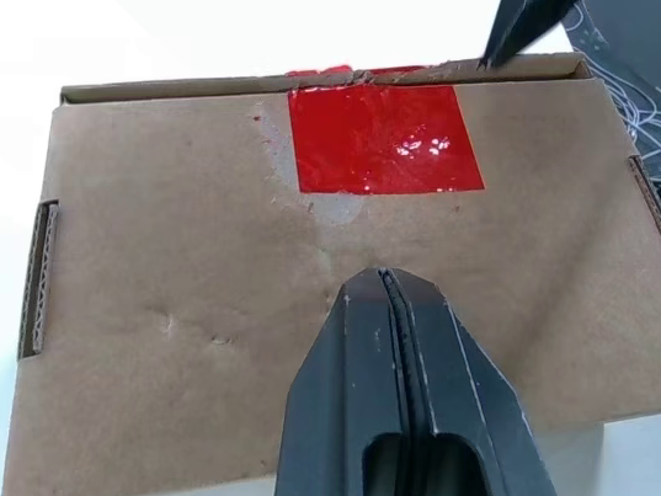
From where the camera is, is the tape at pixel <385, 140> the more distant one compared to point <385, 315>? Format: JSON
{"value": true}
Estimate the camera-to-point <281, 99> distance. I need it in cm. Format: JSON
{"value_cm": 11.9}
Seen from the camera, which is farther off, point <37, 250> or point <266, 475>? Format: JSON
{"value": "point <37, 250>"}
